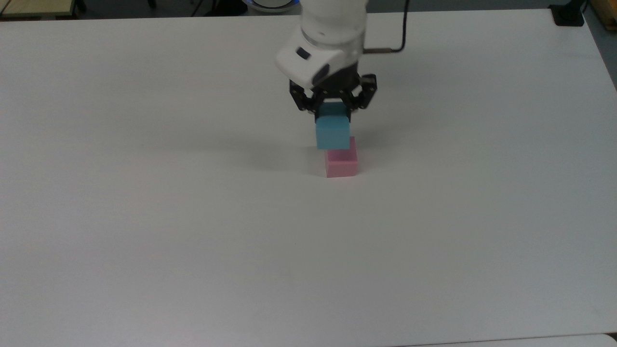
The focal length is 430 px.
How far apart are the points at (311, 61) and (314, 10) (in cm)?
6.8
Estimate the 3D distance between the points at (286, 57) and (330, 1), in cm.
10.4
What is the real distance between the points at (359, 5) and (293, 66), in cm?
11.3
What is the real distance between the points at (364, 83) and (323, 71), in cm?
12.9
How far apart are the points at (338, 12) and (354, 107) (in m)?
0.237
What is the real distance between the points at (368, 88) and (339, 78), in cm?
7.8
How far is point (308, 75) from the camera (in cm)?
55.3
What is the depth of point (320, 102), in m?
0.698
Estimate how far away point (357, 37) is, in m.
0.554
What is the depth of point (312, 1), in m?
0.497
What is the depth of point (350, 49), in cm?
56.3
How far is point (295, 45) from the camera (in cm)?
56.8
